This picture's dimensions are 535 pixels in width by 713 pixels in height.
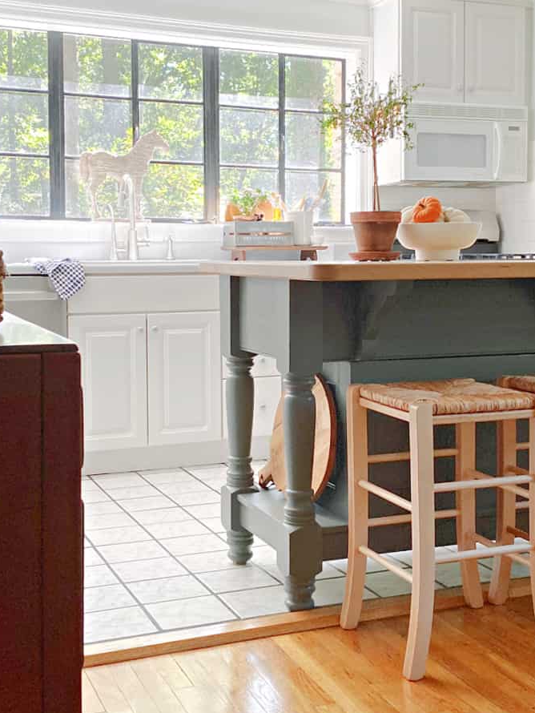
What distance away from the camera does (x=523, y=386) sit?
2.56 metres

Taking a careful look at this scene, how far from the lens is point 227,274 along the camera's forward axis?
2911 millimetres

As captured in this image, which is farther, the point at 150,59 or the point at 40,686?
the point at 150,59

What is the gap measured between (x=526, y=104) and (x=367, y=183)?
0.97 metres

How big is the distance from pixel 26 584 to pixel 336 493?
71.4 inches

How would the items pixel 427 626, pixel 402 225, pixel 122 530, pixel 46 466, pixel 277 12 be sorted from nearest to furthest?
pixel 46 466, pixel 427 626, pixel 402 225, pixel 122 530, pixel 277 12

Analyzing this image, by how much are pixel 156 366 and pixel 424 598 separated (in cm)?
242

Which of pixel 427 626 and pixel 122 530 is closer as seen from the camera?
pixel 427 626

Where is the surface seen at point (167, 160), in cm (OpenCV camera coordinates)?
(-52, -102, 505)

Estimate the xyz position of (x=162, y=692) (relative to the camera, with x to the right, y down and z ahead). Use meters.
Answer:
(-0.23, 0.72, 2.12)

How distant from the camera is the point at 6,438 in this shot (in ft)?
3.38

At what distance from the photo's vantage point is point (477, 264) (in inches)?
94.4

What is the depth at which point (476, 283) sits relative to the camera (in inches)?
111

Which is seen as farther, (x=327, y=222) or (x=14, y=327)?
(x=327, y=222)

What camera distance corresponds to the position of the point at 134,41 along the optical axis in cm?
496

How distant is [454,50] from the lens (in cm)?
508

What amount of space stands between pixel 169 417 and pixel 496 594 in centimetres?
209

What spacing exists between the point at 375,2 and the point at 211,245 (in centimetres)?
161

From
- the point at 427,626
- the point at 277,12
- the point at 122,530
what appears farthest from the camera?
the point at 277,12

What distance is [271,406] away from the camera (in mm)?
4609

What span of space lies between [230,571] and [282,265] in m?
0.99

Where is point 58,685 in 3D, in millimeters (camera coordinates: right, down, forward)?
(-227, 356, 1075)

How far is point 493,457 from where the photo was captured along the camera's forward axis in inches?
114
